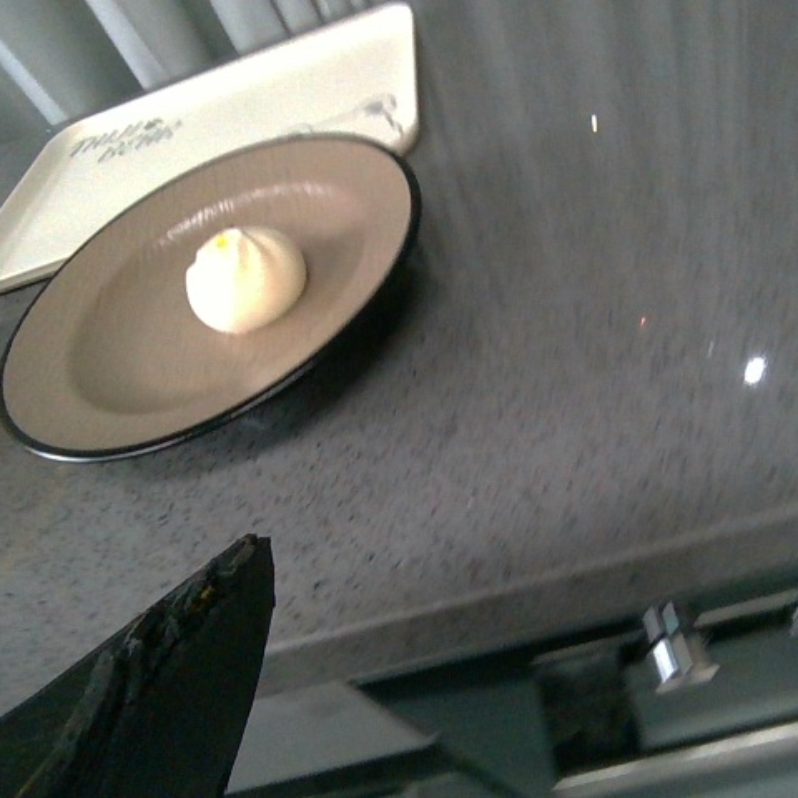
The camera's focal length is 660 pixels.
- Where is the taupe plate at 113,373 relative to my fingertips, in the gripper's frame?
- 7.4 in left; 3.2 in down; 8.6 in forward
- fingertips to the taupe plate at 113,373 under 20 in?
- yes
